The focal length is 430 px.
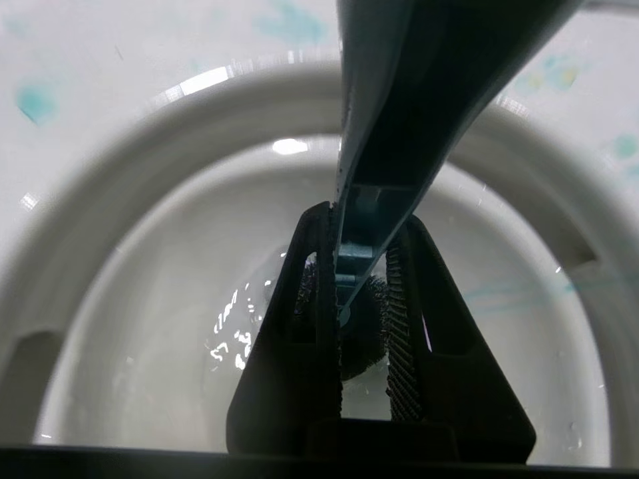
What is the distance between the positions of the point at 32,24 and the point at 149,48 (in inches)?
1.97

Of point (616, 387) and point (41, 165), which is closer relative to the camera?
point (41, 165)

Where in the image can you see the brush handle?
[409, 86]

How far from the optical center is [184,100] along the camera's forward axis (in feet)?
0.58

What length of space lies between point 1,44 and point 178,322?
0.17 meters

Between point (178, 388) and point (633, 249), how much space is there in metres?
0.25

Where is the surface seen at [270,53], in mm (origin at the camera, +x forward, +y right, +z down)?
(178, -21, -78)

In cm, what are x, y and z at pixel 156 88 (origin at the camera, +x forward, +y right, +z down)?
(17.6, -6.8, -6.3)

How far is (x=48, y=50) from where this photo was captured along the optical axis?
176 mm

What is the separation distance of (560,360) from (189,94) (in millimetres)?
263

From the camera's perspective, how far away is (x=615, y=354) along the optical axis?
0.24m

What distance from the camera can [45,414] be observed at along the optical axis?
0.656ft

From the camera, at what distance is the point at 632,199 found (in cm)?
17.0

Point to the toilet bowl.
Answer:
[110,219]

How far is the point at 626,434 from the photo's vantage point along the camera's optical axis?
0.23m

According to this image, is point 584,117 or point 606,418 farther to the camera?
point 606,418

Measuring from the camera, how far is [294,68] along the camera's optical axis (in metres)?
0.18

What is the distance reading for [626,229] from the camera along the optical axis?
0.17 m
